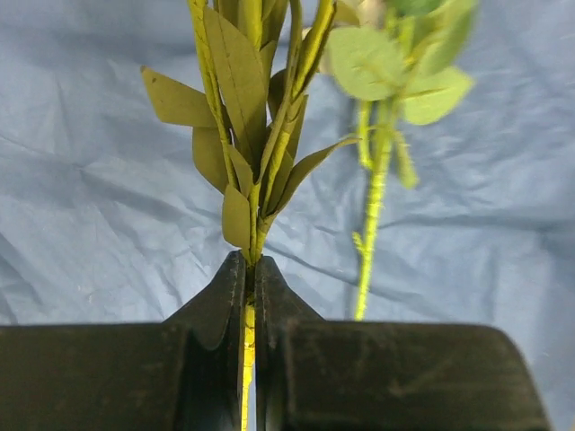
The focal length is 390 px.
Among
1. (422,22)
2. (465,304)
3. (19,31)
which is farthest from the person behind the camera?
(465,304)

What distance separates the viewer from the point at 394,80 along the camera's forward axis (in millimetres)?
194

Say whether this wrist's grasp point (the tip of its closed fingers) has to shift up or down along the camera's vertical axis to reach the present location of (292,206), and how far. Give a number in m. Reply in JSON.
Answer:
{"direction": "up", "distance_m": 0.024}

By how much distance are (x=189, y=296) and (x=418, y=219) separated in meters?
0.142

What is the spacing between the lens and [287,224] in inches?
8.64

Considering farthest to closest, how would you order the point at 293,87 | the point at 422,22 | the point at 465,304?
1. the point at 465,304
2. the point at 422,22
3. the point at 293,87

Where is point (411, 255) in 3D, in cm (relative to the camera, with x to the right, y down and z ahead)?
(7.7, 2.5, 25.2)

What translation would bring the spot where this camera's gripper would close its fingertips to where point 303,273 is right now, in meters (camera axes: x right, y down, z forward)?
(0.025, 0.016, 0.086)

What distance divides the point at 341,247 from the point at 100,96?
0.501 ft

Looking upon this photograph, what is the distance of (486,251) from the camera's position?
269mm

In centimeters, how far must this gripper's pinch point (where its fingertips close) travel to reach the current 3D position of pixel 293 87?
7.1

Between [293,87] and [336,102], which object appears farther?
[336,102]

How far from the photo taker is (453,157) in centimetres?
22.9

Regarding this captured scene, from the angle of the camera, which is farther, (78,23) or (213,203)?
(213,203)

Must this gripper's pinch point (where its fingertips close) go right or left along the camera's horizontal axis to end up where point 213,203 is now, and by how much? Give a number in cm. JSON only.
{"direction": "left", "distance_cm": 2.4}

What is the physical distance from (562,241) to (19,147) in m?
0.338

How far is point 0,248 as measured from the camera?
0.176 m

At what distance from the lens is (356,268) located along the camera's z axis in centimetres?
24.1

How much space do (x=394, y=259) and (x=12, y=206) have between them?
0.215 metres

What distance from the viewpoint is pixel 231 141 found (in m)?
0.110

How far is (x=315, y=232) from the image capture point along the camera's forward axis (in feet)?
0.738

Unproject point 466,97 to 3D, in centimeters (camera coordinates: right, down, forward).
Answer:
(9.8, -6.5, 22.1)

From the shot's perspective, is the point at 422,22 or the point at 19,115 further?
the point at 422,22

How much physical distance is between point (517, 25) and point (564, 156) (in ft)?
0.250

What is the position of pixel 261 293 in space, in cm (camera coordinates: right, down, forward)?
(-0.7, 2.1, 10.4)

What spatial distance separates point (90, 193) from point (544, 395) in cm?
19.6

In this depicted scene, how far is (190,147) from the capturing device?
0.195 m
